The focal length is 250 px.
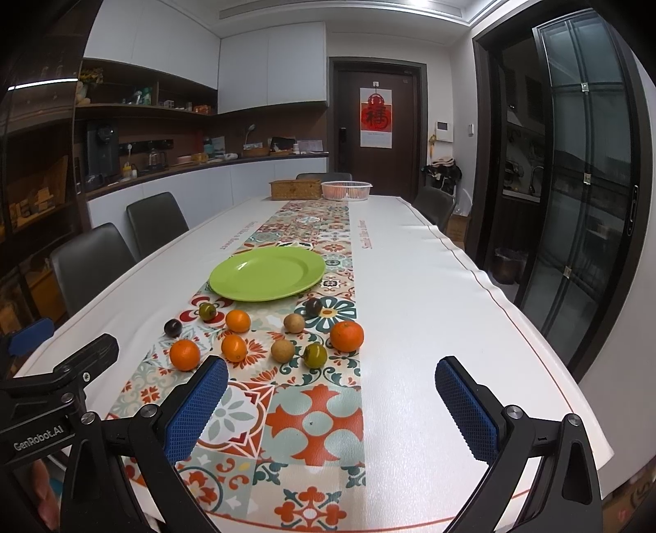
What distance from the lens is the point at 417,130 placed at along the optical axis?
2.196m

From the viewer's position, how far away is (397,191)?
8.430ft

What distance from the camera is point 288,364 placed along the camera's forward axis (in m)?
0.284

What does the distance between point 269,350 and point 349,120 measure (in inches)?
104.20

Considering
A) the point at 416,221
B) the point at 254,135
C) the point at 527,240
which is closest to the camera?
the point at 416,221

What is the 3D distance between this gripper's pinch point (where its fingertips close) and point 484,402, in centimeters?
8.0

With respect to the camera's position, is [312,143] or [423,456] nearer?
[423,456]

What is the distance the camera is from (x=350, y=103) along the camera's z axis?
2158 millimetres

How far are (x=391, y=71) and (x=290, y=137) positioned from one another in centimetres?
133.0

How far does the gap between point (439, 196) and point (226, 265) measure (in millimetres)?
802

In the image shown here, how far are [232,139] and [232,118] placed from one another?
233mm

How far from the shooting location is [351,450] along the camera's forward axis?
0.614ft

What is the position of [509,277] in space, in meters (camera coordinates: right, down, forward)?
(1.625, -0.046, 1.899)

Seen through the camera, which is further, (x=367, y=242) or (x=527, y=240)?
(x=527, y=240)

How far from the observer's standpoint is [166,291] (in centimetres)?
43.4

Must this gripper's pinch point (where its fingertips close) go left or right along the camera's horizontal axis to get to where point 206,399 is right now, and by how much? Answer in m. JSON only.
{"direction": "left", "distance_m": 0.051}

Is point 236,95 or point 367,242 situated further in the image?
point 236,95

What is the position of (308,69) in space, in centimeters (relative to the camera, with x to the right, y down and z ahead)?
(-20.2, -185.5, 162.3)

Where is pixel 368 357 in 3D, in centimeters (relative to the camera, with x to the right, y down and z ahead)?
(4.5, 9.1, 29.5)

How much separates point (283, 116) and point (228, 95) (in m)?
0.602

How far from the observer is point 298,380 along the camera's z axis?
0.868 feet

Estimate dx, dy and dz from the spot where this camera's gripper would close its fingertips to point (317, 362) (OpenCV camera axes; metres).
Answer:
(-0.017, 0.051, 0.140)

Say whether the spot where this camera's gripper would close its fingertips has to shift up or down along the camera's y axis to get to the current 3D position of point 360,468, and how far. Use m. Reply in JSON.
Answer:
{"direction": "down", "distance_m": 0.121}

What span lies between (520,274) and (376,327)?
7.455 ft

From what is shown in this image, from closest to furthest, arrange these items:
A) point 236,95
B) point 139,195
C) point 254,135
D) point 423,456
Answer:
point 423,456, point 139,195, point 236,95, point 254,135

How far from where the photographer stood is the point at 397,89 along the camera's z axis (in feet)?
6.694

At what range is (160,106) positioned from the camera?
3.790ft
